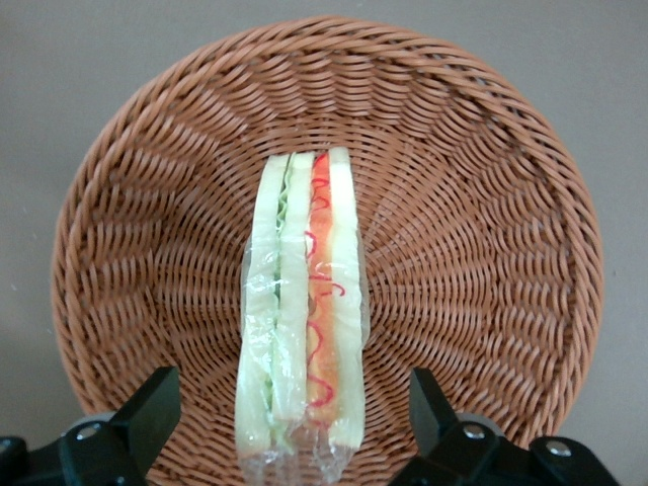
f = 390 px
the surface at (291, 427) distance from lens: 14.0cm
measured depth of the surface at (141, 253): 23.7cm
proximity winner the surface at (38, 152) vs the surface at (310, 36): The surface at (310, 36)
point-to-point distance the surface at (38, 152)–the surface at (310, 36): 18.5cm
